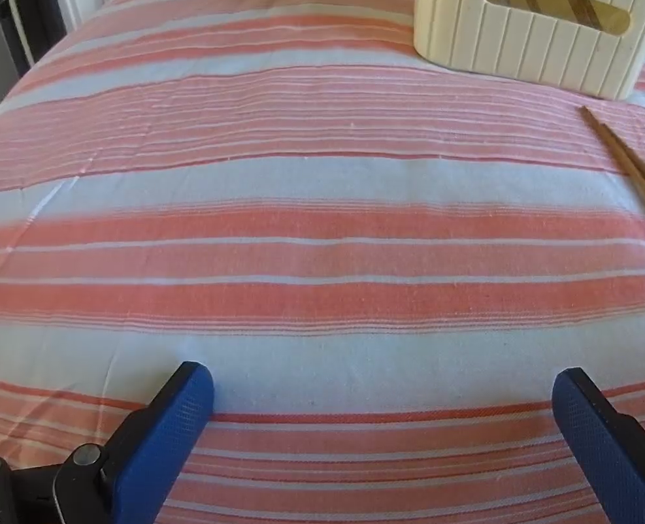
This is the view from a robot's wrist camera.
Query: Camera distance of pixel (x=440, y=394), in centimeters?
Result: 10.9cm.
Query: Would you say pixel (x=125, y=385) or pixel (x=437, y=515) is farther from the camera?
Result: Pixel (x=125, y=385).
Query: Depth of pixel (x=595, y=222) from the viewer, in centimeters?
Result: 14.3cm.
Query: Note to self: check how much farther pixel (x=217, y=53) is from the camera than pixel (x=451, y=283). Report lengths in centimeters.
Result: 10.7cm.
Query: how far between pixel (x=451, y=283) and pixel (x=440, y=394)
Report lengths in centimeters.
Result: 3.9cm.
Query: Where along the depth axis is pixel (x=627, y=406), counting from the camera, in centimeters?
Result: 9.7cm.
